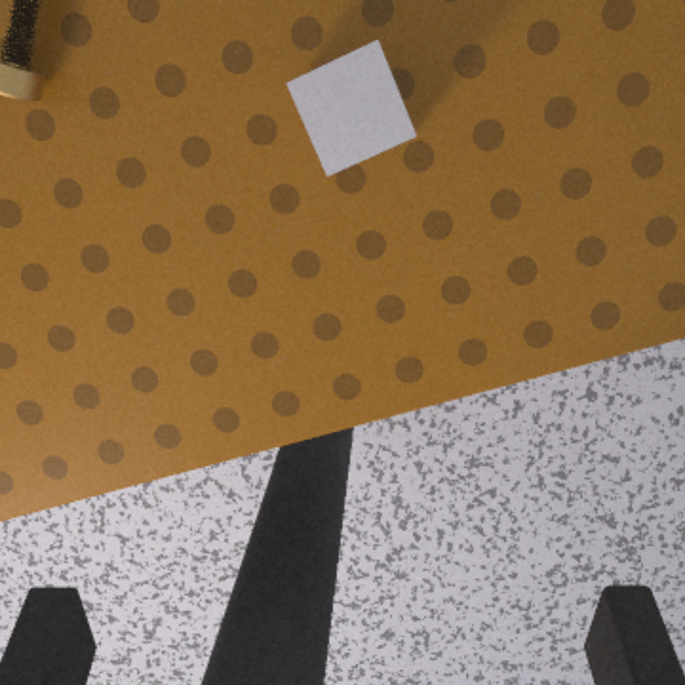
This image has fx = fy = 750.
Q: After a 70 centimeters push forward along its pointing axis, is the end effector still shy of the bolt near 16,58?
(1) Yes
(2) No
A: (2)
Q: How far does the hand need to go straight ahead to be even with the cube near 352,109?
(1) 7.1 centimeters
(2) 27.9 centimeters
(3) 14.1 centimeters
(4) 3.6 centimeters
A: (2)
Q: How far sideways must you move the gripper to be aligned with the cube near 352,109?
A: right 0.5 centimeters
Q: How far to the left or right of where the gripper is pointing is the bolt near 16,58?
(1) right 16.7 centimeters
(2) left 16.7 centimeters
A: (2)
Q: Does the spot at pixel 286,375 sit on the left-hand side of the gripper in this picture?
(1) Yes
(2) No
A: (1)
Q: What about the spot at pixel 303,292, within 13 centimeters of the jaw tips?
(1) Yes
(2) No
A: (2)
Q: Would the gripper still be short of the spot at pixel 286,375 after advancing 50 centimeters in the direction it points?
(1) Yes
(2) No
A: (2)
